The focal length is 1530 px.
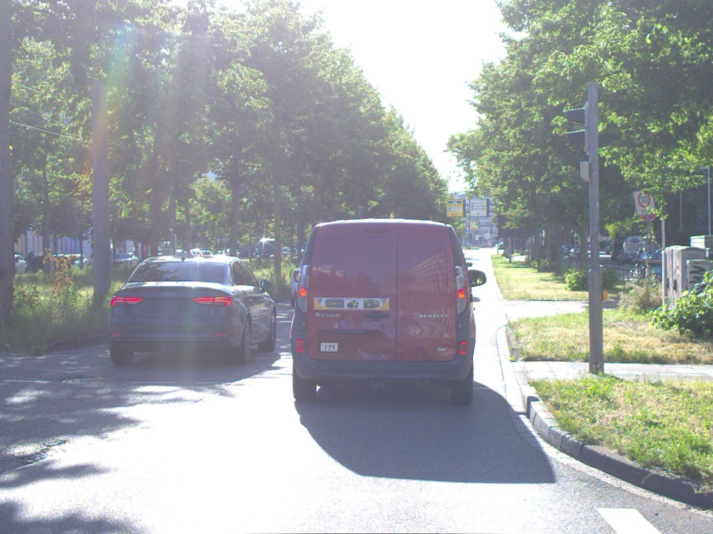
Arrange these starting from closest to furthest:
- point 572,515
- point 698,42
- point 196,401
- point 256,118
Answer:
point 572,515, point 196,401, point 698,42, point 256,118

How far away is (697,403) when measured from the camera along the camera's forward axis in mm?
13675

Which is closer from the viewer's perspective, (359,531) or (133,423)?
(359,531)

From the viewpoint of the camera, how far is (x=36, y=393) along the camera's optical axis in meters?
15.4

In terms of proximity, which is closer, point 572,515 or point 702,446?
point 572,515

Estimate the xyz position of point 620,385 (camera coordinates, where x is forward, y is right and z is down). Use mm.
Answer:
(15612, 2697, 1204)

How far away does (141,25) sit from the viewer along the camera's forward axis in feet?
81.9

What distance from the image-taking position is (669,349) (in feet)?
67.3

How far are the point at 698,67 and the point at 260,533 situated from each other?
688 inches

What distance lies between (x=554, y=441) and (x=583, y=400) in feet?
5.09

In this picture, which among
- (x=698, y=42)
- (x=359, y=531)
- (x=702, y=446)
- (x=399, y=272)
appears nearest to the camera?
(x=359, y=531)

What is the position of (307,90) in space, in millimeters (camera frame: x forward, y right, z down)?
(42305, -1358, -4881)

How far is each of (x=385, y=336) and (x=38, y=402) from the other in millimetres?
3585

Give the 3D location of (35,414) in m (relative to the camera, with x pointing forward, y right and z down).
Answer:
(13.51, -2.84, 1.29)

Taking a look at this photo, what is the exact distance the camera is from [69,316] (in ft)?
77.4

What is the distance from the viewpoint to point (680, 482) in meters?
9.74

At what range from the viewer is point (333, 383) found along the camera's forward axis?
13752 millimetres

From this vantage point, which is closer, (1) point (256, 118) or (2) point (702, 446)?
(2) point (702, 446)

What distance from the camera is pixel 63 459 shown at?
10907 mm

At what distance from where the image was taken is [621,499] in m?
9.63

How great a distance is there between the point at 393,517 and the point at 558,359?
1182 centimetres

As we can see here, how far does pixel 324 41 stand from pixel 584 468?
4158 centimetres

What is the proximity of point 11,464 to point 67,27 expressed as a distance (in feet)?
47.7
